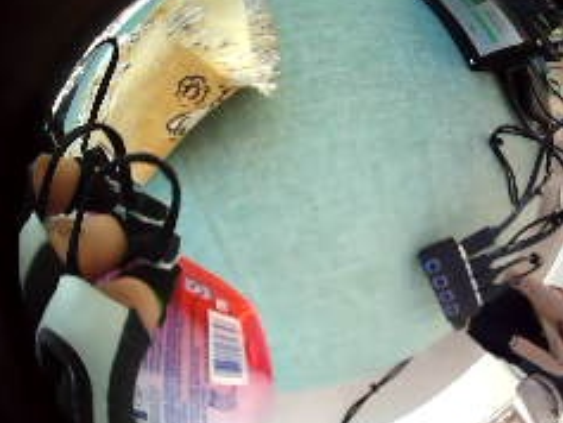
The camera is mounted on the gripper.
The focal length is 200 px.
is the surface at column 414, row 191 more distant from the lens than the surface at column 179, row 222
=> No.
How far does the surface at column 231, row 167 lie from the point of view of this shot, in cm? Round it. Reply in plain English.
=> The surface at column 231, row 167 appears at a camera distance of 15 centimeters.
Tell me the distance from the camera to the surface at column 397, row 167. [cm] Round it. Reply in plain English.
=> The camera is separated from the surface at column 397, row 167 by 13 centimeters.
